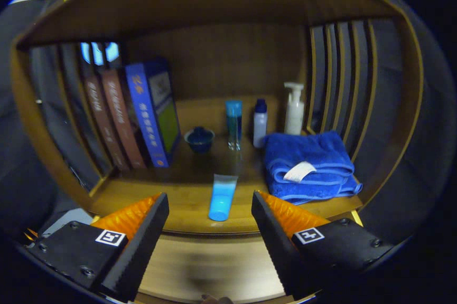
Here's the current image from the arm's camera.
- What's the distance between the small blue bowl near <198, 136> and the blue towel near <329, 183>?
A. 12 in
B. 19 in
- A. 12 in
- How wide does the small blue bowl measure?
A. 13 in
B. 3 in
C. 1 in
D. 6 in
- B. 3 in
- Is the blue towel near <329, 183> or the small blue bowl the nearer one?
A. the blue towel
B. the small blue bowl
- A. the blue towel
